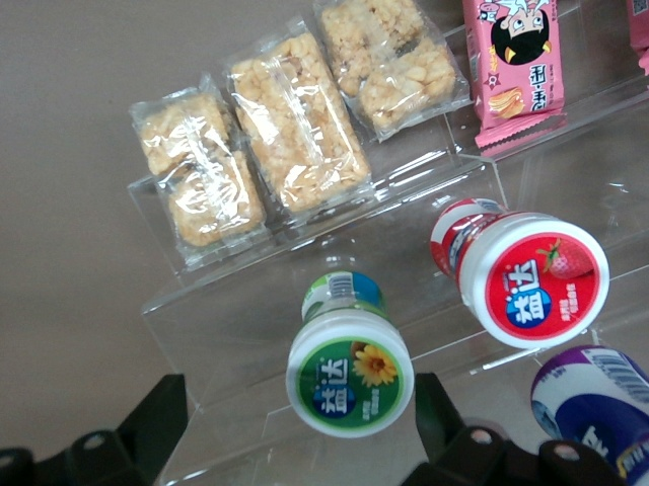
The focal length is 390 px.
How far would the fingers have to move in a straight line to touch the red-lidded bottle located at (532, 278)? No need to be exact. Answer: Distance is 10 cm.
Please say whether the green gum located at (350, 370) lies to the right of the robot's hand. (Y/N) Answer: Y.
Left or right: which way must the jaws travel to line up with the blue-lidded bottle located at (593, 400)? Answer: For the blue-lidded bottle located at (593, 400), it's right.
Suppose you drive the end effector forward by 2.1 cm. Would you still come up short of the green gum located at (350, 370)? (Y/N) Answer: N.
